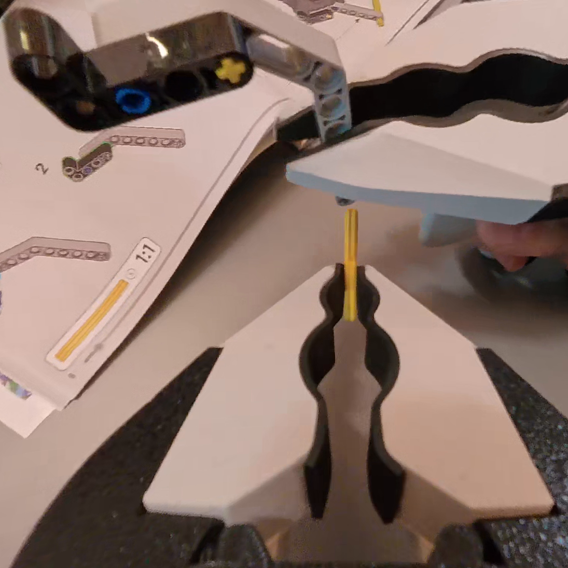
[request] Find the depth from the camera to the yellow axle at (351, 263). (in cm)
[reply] The camera is 13.7cm from the yellow axle at (351, 263).
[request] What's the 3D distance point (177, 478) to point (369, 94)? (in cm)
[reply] Estimated: 9.4cm.
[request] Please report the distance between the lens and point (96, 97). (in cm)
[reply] Its depth is about 6.8cm.
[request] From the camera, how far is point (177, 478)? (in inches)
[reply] 2.7in from the camera.
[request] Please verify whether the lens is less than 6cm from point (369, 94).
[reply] no
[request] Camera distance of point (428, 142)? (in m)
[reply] Point (428, 142) sits about 0.096m away.
